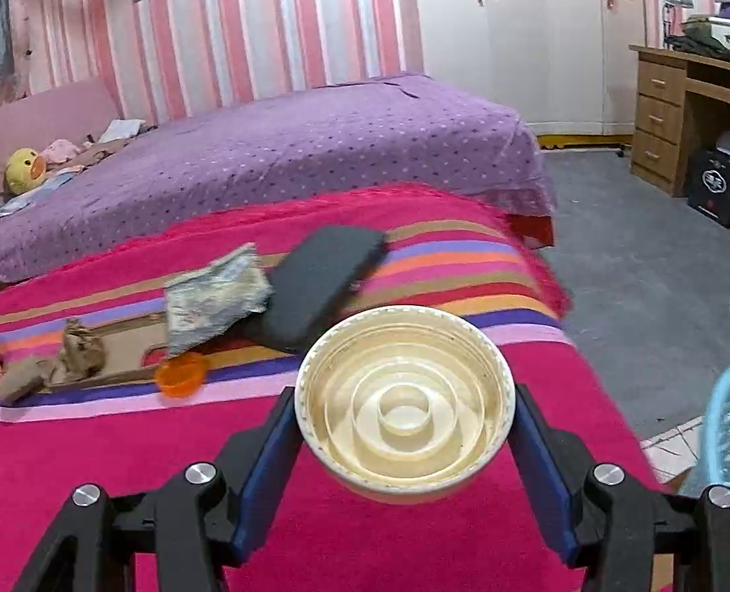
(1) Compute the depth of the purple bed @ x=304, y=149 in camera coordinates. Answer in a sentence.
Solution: Measured from the camera, the purple bed @ x=304, y=149 is 96.6 cm away.
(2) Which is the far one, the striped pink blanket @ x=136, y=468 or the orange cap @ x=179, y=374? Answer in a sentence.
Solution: Of the striped pink blanket @ x=136, y=468 and the orange cap @ x=179, y=374, the one with the larger depth is the orange cap.
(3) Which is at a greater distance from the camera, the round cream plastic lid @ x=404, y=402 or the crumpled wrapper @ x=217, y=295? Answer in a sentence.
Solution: For the round cream plastic lid @ x=404, y=402 versus the crumpled wrapper @ x=217, y=295, the deeper object is the crumpled wrapper.
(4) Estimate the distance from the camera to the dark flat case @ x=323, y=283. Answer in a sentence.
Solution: From where the picture was taken, the dark flat case @ x=323, y=283 is about 32.6 cm away.
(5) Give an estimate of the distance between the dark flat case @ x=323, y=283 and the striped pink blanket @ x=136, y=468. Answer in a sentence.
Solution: The distance from the dark flat case @ x=323, y=283 to the striped pink blanket @ x=136, y=468 is 19.8 cm.
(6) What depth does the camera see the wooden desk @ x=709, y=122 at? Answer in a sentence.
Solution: As far as I can tell, the wooden desk @ x=709, y=122 is 131.8 cm from the camera.
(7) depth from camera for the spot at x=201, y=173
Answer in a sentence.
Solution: From the viewpoint of this photo, the spot at x=201, y=173 is 98.1 cm away.
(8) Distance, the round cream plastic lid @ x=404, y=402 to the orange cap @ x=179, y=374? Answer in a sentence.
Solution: The distance of the round cream plastic lid @ x=404, y=402 from the orange cap @ x=179, y=374 is about 21.9 cm.
